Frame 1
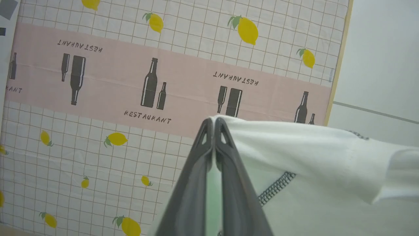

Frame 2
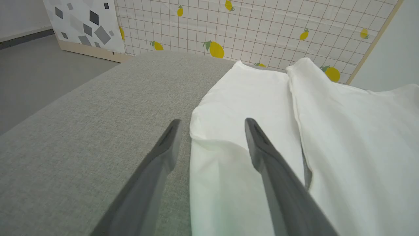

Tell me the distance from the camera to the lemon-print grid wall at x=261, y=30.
Approximately 75.7 cm.
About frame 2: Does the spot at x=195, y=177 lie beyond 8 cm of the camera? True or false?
true
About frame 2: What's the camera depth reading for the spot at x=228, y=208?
Estimated at 12.5 cm.
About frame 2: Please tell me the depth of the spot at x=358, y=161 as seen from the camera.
It's roughly 15.9 cm from the lens.
